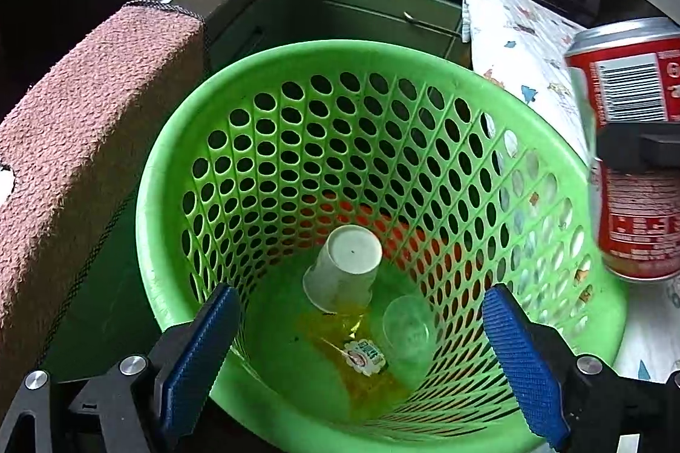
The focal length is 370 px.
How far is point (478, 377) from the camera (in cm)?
23.2
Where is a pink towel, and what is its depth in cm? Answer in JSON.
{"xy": [97, 106], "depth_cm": 19.8}
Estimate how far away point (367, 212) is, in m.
0.377
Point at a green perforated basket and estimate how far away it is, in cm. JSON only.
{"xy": [302, 138], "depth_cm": 28.6}
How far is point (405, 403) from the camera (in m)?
0.316
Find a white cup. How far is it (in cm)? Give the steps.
Pixel: (339, 280)
Opposite edges: (319, 253), (371, 287)
Span in pixels = √((371 − 319)² + (287 − 253)²) = 62 px
Physical span ≈ 5.8 cm
Depth = focal length × physical span / span in pixels = 370 × 5.8 / 62 = 34.6 cm
